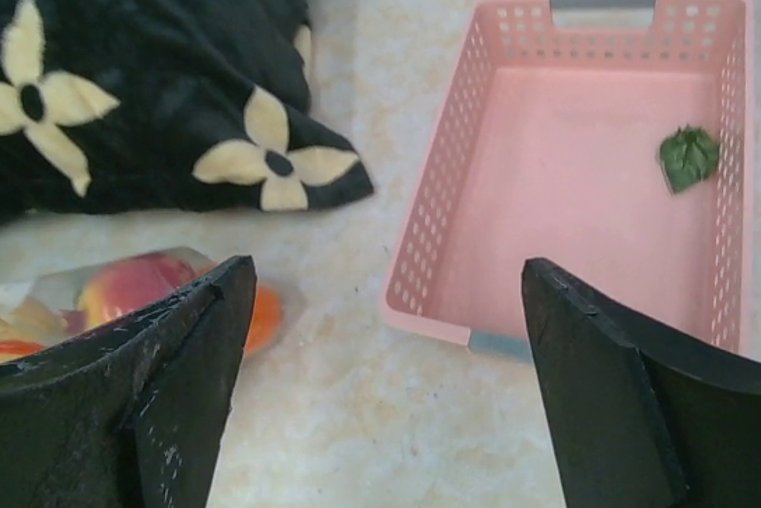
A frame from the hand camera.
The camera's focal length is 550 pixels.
In this image, is the basket at x=438, y=202 less than 42 centimetres from the tips of the fingers? True or false?
true
